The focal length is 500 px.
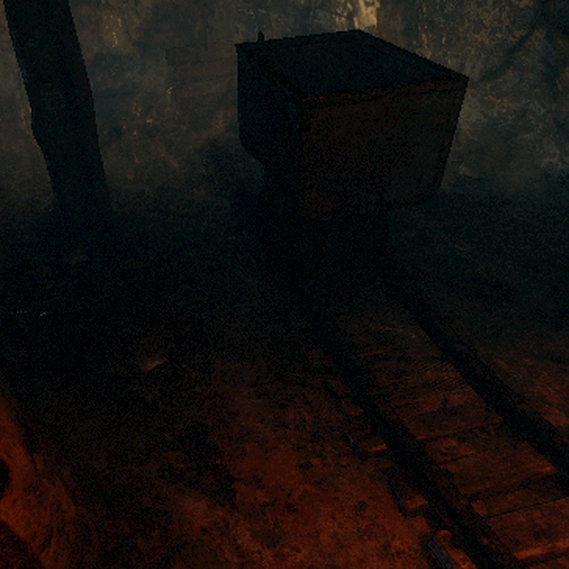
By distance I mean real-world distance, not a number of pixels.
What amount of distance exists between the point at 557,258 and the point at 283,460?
3164mm

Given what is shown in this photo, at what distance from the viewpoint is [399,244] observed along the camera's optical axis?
14.9 feet

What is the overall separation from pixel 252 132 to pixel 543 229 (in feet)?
9.29

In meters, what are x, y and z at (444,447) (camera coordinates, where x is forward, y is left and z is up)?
(2.87, -0.89, -0.94)

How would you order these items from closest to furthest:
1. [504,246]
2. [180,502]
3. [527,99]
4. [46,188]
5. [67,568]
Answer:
[67,568] → [180,502] → [504,246] → [46,188] → [527,99]

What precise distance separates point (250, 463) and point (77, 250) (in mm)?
2853

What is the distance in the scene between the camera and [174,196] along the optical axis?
226 inches

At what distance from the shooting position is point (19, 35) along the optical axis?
408 cm

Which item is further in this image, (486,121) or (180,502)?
(486,121)

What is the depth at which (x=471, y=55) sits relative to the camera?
6792mm

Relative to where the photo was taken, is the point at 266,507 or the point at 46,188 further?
the point at 46,188

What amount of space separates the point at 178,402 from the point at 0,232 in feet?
10.8

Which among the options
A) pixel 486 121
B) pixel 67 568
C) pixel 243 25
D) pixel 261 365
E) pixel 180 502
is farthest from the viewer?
pixel 243 25

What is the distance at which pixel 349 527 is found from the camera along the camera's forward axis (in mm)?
2350

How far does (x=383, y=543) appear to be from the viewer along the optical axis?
7.66 feet

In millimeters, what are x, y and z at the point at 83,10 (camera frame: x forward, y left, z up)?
(8644, 3364, 4423)

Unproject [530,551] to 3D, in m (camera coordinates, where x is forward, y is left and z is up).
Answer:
(2.20, -1.07, -1.18)

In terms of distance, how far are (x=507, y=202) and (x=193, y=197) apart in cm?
326

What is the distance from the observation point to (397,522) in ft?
7.95

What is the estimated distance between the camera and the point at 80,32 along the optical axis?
28.8ft

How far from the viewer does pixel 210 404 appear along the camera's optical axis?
10.1 feet

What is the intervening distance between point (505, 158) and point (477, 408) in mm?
4234

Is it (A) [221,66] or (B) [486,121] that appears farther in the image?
(A) [221,66]
